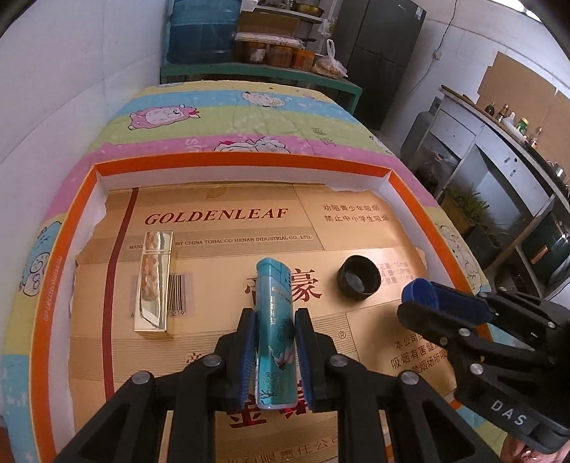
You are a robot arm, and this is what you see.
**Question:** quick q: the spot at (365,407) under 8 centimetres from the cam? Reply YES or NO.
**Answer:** YES.

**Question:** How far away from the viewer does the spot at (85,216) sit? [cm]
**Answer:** 13.2 centimetres.

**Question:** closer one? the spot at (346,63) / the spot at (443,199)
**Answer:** The spot at (443,199).

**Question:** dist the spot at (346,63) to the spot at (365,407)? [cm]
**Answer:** 204.1 centimetres.

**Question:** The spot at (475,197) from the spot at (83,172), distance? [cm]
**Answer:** 165.3 centimetres.

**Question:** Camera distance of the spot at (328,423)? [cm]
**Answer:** 9.5 centimetres.

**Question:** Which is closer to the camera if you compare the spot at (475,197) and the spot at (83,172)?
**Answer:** The spot at (83,172).

